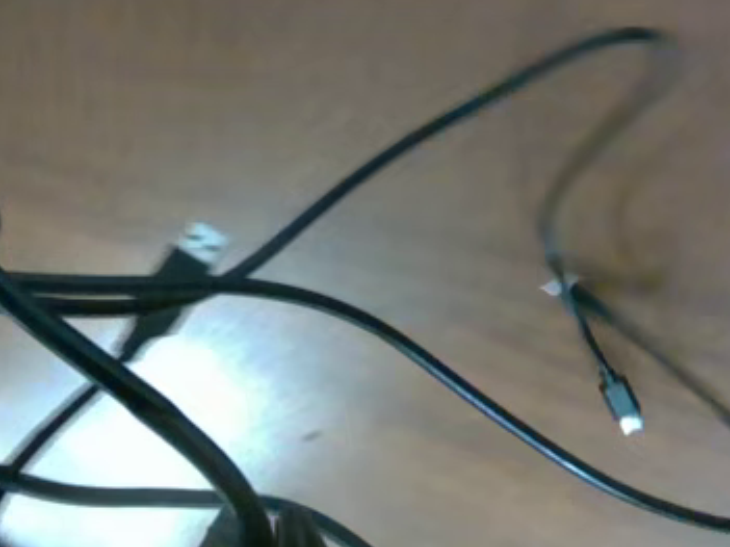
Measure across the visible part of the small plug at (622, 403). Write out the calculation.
Real size ~ 2.7 cm
Edges: (607, 372), (636, 432)
Apparent size = sqrt((636 - 607)**2 + (432 - 372)**2) = 67 px
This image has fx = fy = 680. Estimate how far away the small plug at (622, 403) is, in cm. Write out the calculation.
Distance from the camera = focal length * real size / apparent size = 680 * 2.7 / 67 = 27.4 cm
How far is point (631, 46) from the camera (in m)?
0.245
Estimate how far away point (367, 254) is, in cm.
32.6
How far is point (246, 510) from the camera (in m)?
0.087
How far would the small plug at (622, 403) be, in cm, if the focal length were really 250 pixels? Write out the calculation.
Distance from the camera = focal length * real size / apparent size = 250 * 2.7 / 67 = 10.1 cm
